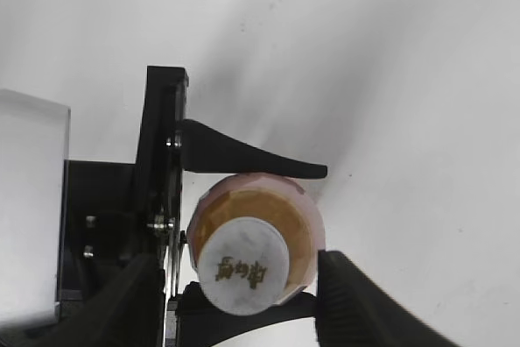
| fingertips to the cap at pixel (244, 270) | 0.5in |
